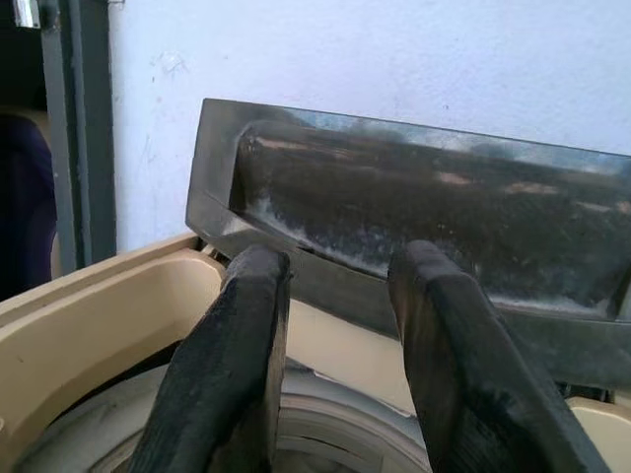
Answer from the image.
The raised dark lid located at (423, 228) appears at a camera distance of 0.308 metres.
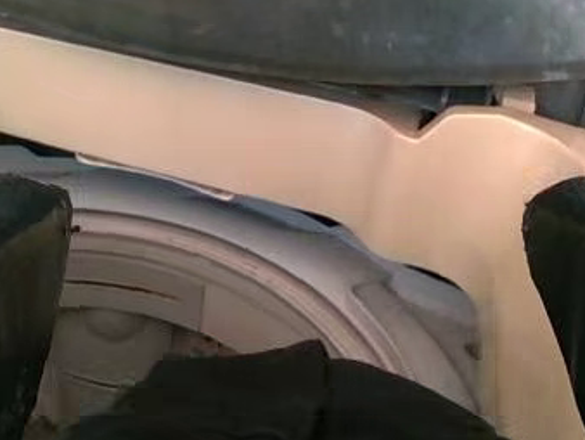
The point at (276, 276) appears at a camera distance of 0.425 metres.
